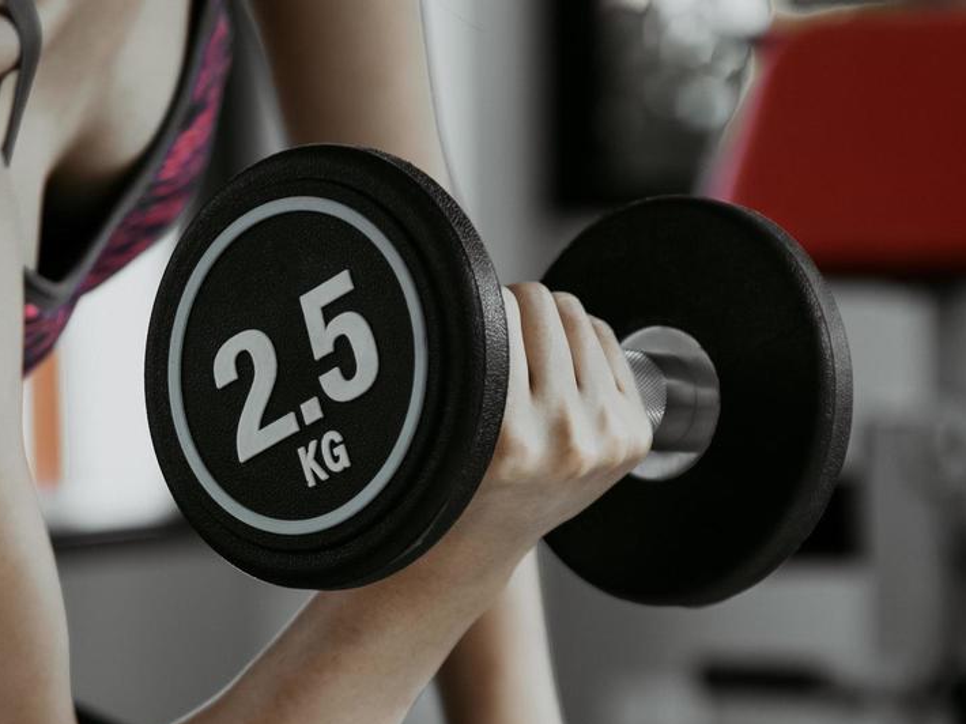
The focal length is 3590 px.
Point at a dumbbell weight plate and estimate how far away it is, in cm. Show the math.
Pixel: (328, 366)
Opposite edges: (306, 584), (348, 149)
Size in the image = √((348 - 306)² + (584 - 149)²) = 437 px
True size ≈ 13.2 cm
Distance = focal length × true size / size in the image = 3590 × 13.2 / 437 = 108.4 cm
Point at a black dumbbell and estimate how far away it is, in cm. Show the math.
Pixel: (418, 377)
Opposite edges: (147, 351), (844, 414)
Size in the image = √((844 - 147)² + (414 - 351)²) = 700 px
True size ≈ 21.6 cm
Distance = focal length × true size / size in the image = 3590 × 21.6 / 700 = 110.8 cm
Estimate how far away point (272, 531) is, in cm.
109.5
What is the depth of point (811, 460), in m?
1.20
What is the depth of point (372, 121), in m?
1.40
